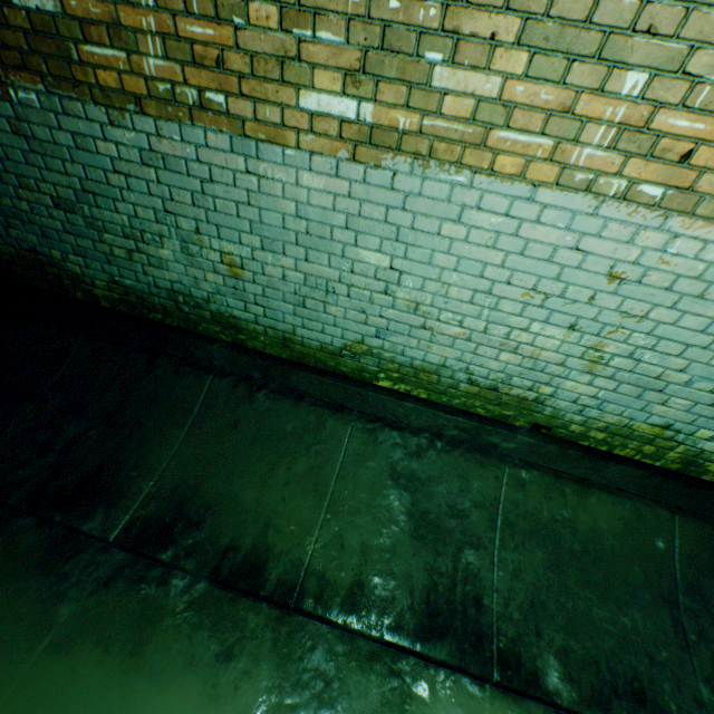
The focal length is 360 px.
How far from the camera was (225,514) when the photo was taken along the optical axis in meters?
2.52

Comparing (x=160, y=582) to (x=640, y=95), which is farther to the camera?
(x=160, y=582)

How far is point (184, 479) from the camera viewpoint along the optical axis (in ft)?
8.70

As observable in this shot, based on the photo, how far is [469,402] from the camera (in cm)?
276

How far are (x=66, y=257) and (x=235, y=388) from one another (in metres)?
1.73

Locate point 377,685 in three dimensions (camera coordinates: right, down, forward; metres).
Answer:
(0.12, 1.91, 2.07)

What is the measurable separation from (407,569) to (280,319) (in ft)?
6.51

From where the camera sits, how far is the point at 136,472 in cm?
265

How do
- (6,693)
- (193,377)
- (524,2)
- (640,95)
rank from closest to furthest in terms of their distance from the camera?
(524,2)
(640,95)
(6,693)
(193,377)

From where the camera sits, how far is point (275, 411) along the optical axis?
293 cm

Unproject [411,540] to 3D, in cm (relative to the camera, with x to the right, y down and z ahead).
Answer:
(38, 130, 253)

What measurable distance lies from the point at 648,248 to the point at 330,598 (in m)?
2.68

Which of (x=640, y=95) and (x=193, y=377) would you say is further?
(x=193, y=377)

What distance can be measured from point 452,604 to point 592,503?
4.30 feet

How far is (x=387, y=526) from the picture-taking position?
8.46 feet

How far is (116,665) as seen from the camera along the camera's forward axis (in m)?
1.98

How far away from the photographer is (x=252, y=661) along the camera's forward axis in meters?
2.07

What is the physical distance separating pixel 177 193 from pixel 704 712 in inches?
175

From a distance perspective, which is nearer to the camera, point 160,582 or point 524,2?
point 524,2

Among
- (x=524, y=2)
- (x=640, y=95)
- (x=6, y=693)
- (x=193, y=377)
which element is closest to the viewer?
(x=524, y=2)

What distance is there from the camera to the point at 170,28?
5.65 feet

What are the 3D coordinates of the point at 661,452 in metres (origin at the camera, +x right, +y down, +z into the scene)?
(2.20, 0.69, 2.59)

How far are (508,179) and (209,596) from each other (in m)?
2.98
